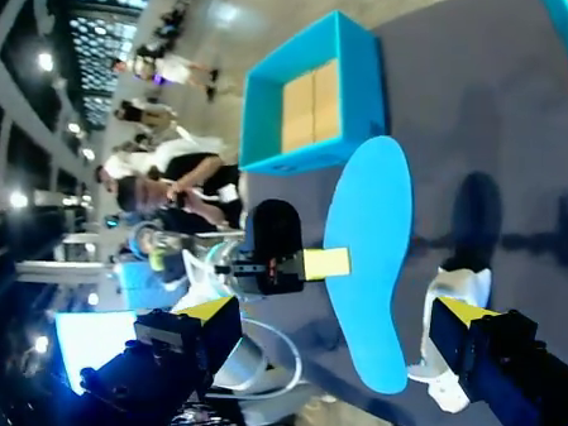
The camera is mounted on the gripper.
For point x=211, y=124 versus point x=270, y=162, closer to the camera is point x=270, y=162.
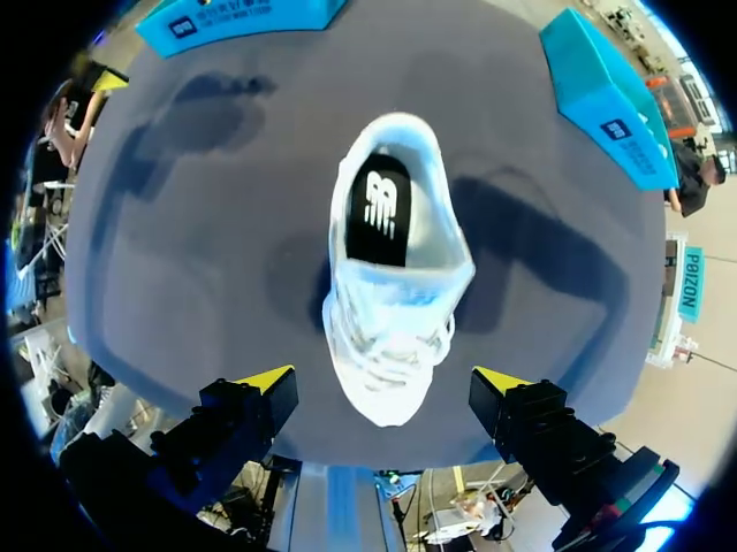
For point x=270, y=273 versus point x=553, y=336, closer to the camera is point x=270, y=273.
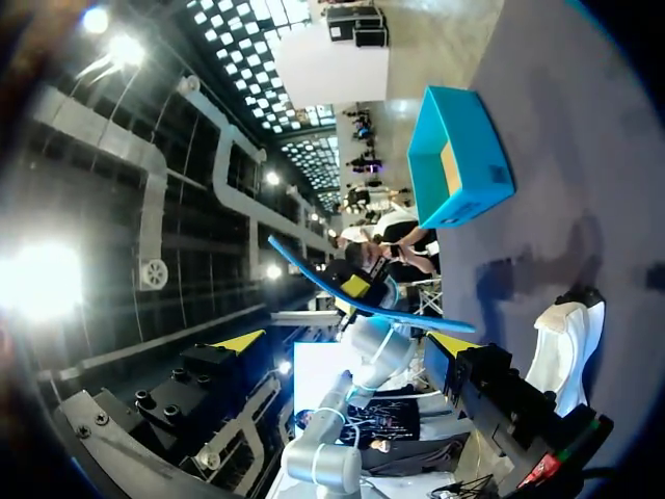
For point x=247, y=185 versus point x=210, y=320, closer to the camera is point x=210, y=320.
